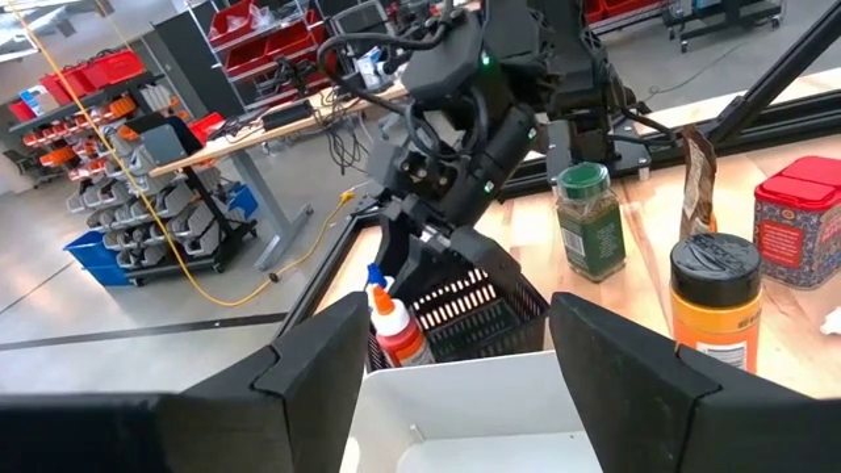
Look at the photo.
Q: In a horizontally flipped copy of this photo, which side would the bottle at 716,275 be on compared with the green-lidded jar, left or right?
(1) left (2) right
A: (1) left
Q: If the image were mirrored left to right before planning, on which side, right or left, would the green-lidded jar appear?
(1) right (2) left
A: (2) left
Q: Assuming identical actual sizes, which would cover more pixels: the green-lidded jar or the bottle at 716,275?
(1) the green-lidded jar (2) the bottle
A: (2) the bottle
Q: Would pulling the bottle at 716,275 to the right bring it closer to the centre of the photo?
(1) yes (2) no
A: (2) no
Q: To focus on the bottle at 716,275 instead of the green-lidded jar, should a photographer set the lens farther or nearer?
(1) farther (2) nearer
A: (2) nearer
